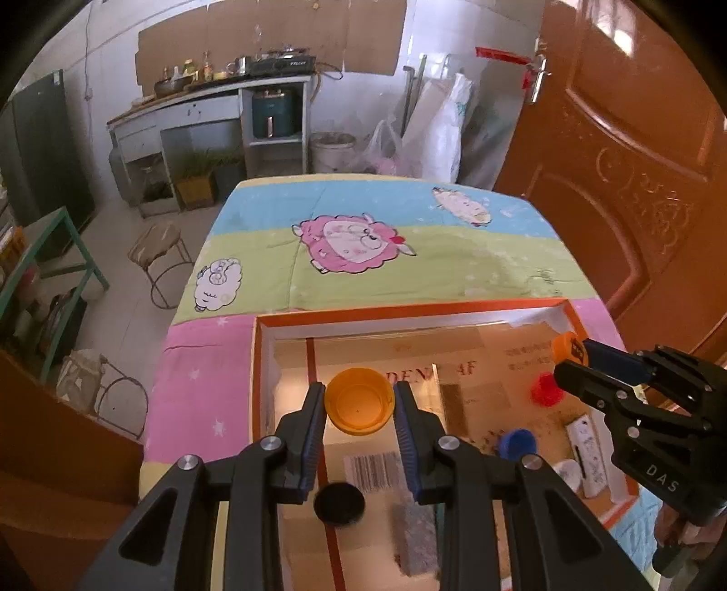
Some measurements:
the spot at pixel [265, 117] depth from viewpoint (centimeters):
113.5
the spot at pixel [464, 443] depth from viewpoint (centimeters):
7.3
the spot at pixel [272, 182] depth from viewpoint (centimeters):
38.5
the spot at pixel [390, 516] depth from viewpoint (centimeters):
14.4
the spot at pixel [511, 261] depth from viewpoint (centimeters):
31.7
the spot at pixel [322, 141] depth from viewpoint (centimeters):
144.8
